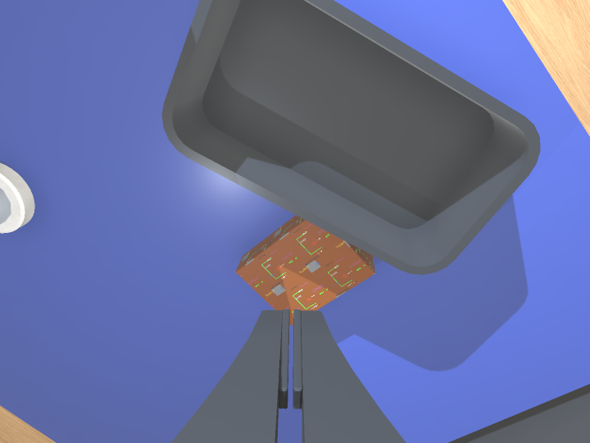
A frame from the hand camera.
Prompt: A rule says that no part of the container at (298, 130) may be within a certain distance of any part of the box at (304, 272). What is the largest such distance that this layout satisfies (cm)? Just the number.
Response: 0.6

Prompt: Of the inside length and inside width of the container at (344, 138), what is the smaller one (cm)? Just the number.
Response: 14.6

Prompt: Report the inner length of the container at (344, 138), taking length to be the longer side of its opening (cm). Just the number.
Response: 27.3

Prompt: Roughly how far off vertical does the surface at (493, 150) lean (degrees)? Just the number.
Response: 0

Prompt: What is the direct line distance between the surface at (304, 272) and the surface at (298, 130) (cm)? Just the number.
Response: 15.6

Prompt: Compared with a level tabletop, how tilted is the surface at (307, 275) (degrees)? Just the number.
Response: 0

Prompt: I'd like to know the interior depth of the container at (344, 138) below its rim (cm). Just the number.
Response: 7.8

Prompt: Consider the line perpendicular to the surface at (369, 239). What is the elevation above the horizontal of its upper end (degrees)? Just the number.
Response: 1

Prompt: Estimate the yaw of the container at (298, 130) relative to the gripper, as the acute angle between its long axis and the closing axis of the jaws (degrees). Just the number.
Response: 27

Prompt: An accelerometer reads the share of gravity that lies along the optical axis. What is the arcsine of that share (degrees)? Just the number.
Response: 63

